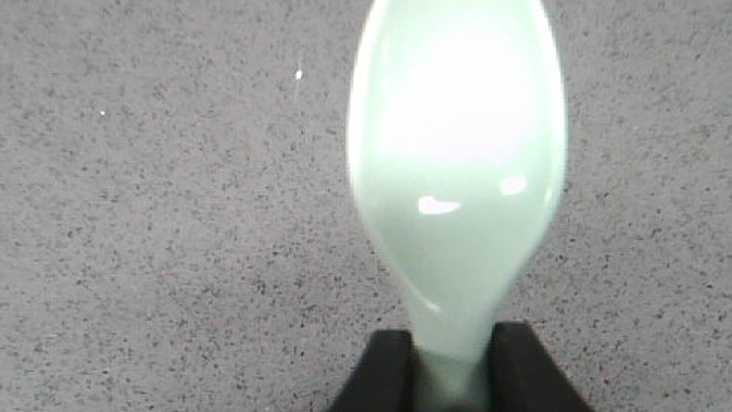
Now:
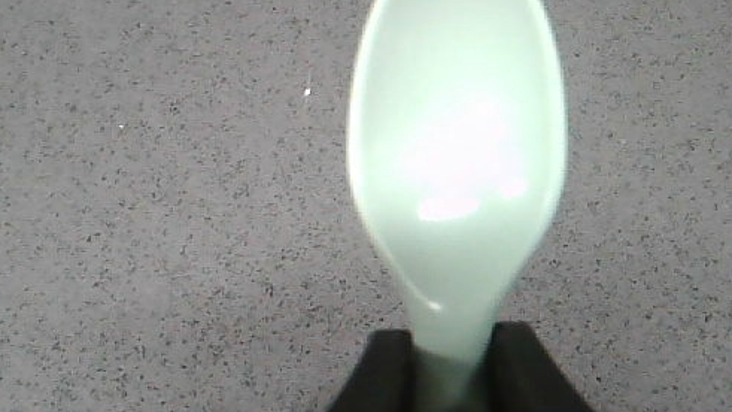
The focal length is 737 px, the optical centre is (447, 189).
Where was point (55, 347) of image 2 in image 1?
[37, 348]
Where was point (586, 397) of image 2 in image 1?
[593, 401]
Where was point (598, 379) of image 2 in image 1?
[606, 382]
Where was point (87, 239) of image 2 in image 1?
[68, 234]
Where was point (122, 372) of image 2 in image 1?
[108, 375]
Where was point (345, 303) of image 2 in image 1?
[340, 302]
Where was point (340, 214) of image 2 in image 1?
[335, 206]
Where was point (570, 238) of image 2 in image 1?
[577, 232]
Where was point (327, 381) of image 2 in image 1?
[322, 385]
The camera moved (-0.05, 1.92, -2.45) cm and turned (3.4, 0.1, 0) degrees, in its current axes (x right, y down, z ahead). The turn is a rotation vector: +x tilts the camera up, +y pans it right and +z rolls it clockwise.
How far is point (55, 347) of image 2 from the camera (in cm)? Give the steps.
Match in image 1: (37, 348)
Lens distortion: small
With the camera's turn undone = (37, 348) rotated by (-3.4, -0.1, 0) degrees = (29, 395)
Disparity in y = 395 - 347 = 48 px
Pixels from centre = 395 - 189 = 206 px
Depth = (focal length · move down - pixels from centre · move ahead) / disparity = (737 · 1.92 - 206 · (-2.45)) / 48 = (1415.04 - (-504.7)) / 48 = 1919.74 / 48 = 40.0 cm
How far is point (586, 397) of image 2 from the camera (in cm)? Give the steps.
Match in image 1: (593, 401)
Lens distortion: small
With the camera's turn undone = (593, 401) rotated by (-3.4, -0.1, 0) degrees = (594, 449)
Disparity in y = 449 - 397 = 52 px
Pixels from centre = 449 - 189 = 260 px
Depth = (focal length · move down - pixels from centre · move ahead) / disparity = (737 · 1.92 - 260 · (-2.45)) / 52 = (1415.04 - (-637)) / 52 = 2052.04 / 52 = 39.5 cm
